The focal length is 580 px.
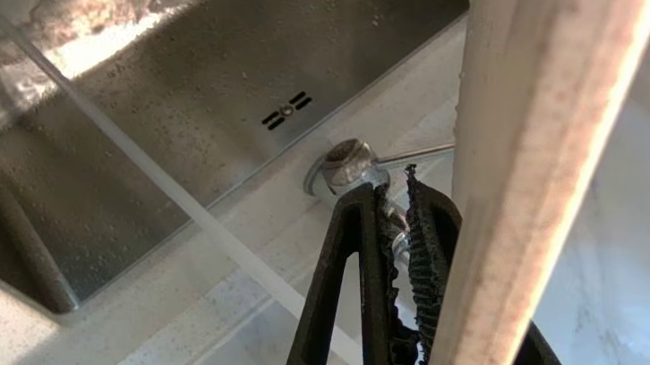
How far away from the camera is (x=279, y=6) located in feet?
1.917

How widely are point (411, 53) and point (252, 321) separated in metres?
0.294

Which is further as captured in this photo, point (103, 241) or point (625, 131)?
point (625, 131)

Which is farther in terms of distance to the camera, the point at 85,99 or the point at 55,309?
the point at 85,99

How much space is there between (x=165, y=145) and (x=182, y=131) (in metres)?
0.020

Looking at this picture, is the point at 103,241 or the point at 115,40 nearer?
the point at 103,241

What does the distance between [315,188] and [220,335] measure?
0.535ft

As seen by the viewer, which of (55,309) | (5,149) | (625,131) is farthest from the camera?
(625,131)

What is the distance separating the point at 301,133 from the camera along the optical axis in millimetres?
515

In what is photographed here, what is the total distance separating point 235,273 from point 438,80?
0.280 metres

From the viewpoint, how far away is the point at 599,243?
1.791ft

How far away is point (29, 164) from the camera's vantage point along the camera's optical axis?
1.680ft

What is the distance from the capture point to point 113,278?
46.3cm

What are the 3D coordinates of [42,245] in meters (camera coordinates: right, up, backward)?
(-0.230, -0.052, -0.474)

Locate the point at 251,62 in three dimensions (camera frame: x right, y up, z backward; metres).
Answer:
(-0.069, 0.112, -0.554)

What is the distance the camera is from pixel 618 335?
49.8cm

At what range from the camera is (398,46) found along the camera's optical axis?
0.553m

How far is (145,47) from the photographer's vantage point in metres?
0.565

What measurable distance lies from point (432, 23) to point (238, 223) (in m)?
0.268

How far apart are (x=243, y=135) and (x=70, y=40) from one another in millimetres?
178

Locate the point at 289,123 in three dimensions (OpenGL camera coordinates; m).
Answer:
(-0.031, 0.052, -0.520)

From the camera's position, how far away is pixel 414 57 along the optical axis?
1.797ft

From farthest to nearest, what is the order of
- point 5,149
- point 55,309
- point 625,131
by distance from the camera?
point 625,131
point 5,149
point 55,309
